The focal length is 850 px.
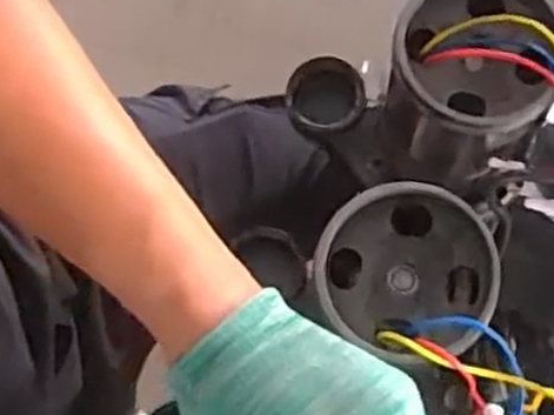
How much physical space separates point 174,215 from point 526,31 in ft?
0.71

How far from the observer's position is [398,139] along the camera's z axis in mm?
593

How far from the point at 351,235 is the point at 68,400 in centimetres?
20.6

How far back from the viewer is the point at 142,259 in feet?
1.14

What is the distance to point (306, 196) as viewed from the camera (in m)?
0.61

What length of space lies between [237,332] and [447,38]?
214mm

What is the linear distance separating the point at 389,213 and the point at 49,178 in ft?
0.57

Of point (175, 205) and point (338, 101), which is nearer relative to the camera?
point (175, 205)

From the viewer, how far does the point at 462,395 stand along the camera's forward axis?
46.2 cm

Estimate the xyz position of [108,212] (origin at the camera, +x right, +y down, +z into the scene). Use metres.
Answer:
(-0.068, 0.002, 0.348)

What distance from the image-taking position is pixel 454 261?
0.43 meters

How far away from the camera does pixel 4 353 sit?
1.350ft

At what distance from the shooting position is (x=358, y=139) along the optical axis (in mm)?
596

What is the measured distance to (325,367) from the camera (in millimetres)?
333

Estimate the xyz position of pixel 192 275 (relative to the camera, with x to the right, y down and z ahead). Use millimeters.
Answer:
(-34, 27, 345)

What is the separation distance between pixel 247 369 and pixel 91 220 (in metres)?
0.09

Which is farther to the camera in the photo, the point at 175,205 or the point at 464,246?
the point at 464,246

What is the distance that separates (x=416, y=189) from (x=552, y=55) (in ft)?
0.34

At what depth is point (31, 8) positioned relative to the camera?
1.192ft

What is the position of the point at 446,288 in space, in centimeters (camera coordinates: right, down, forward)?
(8.7, 4.2, 43.3)

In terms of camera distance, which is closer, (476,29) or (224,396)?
(224,396)

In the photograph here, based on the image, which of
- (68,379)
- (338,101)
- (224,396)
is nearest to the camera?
(224,396)

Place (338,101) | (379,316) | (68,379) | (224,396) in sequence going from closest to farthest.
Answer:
(224,396)
(379,316)
(68,379)
(338,101)
